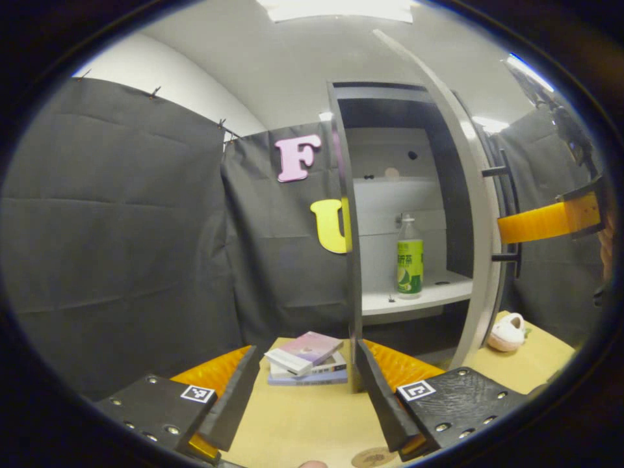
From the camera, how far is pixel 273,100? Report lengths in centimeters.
Pixel 273,100 sits about 207cm away.
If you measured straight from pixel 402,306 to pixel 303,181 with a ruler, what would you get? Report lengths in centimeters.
About 90cm, straight-line.
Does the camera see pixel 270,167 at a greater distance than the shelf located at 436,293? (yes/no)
Yes
